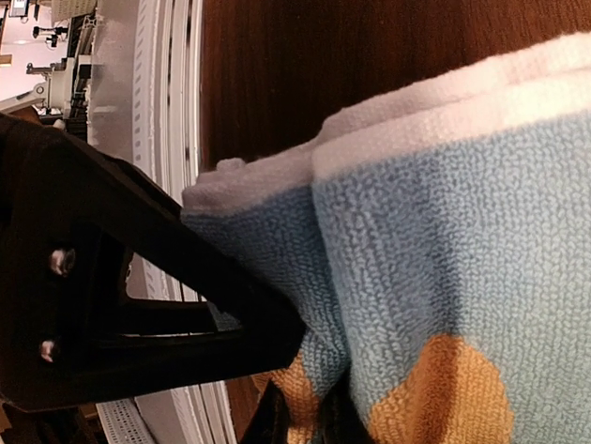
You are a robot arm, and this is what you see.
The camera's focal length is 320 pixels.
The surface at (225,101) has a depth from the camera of one hundred thirty-three millimetres.
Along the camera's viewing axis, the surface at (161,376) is sixty-six millimetres out.
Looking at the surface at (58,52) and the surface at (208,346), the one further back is the surface at (58,52).
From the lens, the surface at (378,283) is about fifty-seven millimetres away.
